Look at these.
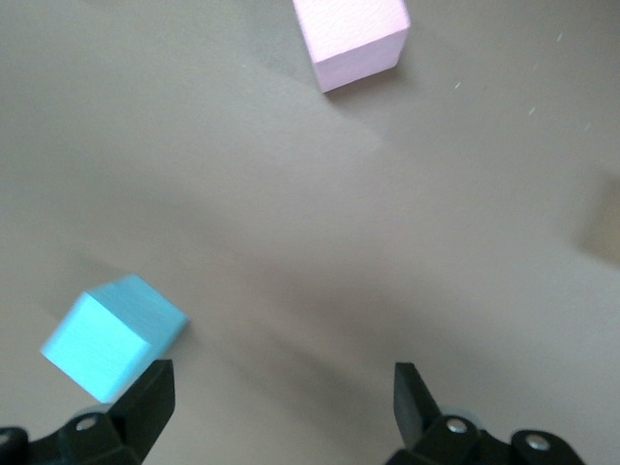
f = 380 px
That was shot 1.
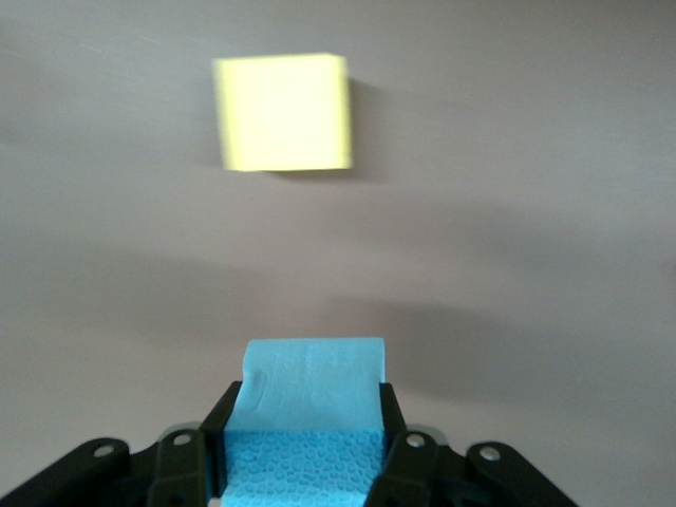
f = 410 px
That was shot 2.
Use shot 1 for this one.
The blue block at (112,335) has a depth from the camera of 26 cm.
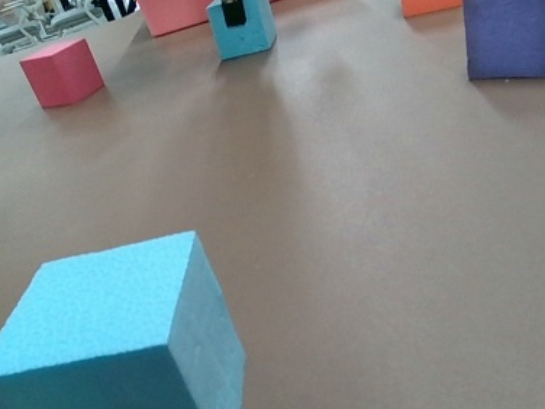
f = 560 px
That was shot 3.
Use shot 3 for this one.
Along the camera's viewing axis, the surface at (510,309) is 21 cm out.
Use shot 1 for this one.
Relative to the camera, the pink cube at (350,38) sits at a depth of 23 cm.
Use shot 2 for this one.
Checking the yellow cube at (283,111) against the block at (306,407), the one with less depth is the block.
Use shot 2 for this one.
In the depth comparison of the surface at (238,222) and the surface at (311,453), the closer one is the surface at (311,453).
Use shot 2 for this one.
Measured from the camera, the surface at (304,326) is 32 cm away.
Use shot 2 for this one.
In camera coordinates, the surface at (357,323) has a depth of 32 cm.
